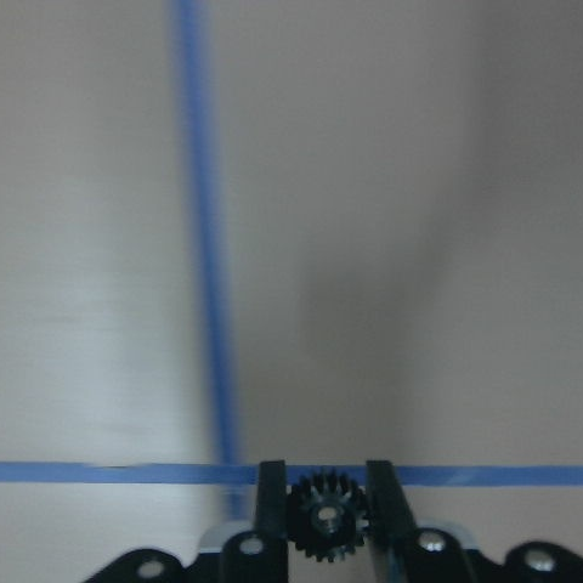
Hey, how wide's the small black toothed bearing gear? ~18 millimetres.
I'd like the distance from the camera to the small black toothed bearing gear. ~135 millimetres.
